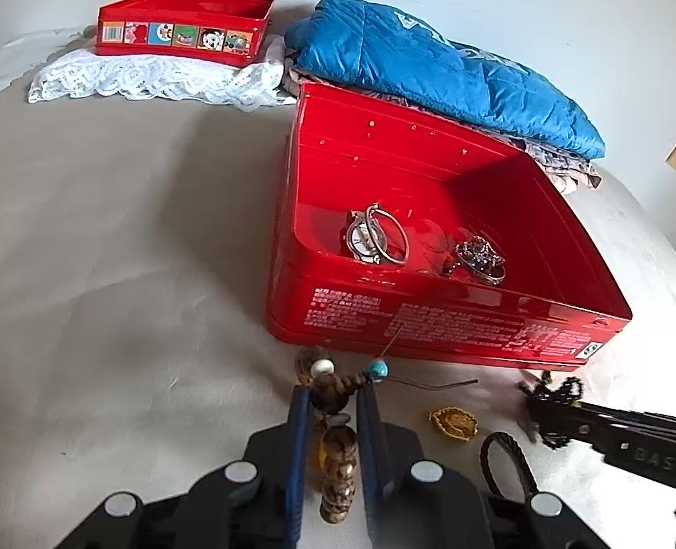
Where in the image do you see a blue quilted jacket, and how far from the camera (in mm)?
(433, 69), 430 mm

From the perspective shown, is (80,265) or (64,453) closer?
(64,453)

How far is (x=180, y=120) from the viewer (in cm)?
34.7

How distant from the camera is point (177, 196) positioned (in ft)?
0.88

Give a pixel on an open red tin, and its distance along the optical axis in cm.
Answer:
[458,325], 20.7 cm

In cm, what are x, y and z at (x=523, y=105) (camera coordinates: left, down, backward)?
(-24.8, -23.1, -45.1)

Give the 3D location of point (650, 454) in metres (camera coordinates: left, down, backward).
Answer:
(-0.133, 0.072, -0.112)

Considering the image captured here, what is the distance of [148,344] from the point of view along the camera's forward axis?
7.28 inches

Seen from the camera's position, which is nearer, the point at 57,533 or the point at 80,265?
the point at 57,533

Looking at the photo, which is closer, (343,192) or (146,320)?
(146,320)

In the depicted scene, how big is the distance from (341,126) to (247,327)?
0.23 m

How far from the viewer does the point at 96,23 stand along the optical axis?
1.744 feet

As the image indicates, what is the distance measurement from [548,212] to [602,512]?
0.27 m

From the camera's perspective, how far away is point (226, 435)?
0.544ft

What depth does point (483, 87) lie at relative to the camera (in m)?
0.45

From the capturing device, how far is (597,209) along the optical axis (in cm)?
55.0

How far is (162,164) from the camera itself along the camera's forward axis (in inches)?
11.44

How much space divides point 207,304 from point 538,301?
0.18 m

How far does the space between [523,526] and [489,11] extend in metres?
0.81

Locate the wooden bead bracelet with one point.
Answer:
(338, 459)
